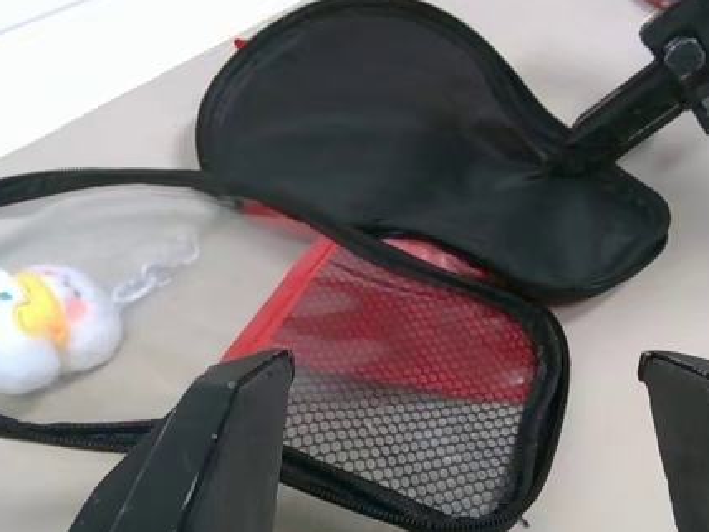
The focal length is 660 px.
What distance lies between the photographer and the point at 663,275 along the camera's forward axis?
11.31 inches

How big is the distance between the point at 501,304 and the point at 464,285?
1.9 centimetres

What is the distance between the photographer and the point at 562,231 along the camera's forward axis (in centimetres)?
31.2

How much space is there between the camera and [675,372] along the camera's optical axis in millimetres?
90

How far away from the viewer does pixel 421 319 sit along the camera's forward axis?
27.7cm

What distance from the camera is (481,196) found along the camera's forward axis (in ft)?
1.11

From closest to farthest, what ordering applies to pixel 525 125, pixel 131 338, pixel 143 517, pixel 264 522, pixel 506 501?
pixel 143 517 < pixel 264 522 < pixel 506 501 < pixel 131 338 < pixel 525 125

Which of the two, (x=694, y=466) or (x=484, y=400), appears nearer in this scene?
(x=694, y=466)

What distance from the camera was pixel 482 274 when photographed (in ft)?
0.97

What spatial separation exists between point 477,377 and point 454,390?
0.01 m

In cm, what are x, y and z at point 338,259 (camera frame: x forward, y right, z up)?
(29.4, -0.7, 0.3)

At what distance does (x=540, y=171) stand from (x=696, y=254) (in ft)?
0.30

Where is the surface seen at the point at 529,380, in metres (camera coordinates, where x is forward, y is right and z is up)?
(0.251, 0.069, -0.045)

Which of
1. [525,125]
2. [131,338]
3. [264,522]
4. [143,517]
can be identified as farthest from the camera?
[525,125]

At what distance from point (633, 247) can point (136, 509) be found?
0.28 m

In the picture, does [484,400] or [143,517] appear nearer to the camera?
[143,517]

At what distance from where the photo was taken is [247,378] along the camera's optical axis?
0.276ft

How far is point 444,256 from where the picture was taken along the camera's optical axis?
0.30 meters

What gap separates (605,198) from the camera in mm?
327

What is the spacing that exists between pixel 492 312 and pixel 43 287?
0.18 metres

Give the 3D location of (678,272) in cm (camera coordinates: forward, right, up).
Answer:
(28.8, 14.8, -0.3)

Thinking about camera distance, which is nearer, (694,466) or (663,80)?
(694,466)

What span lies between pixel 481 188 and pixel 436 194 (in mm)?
25
